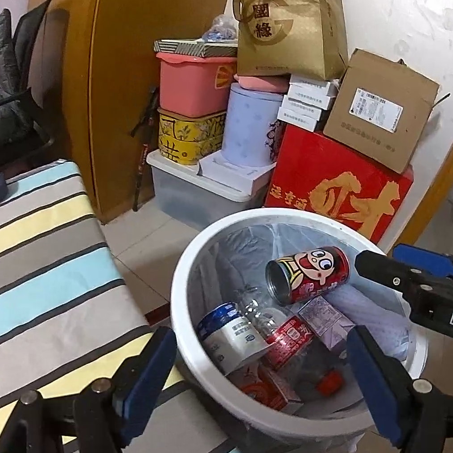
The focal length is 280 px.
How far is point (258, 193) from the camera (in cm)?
84.6
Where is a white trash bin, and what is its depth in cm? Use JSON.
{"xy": [342, 428], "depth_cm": 15.1}
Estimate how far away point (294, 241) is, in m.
0.32
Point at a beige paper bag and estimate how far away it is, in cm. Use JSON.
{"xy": [292, 29], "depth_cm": 48.2}
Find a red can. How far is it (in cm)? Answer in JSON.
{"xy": [305, 274], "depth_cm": 26.7}
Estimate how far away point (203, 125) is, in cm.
77.9
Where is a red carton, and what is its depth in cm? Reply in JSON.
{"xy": [320, 176], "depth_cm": 75.1}
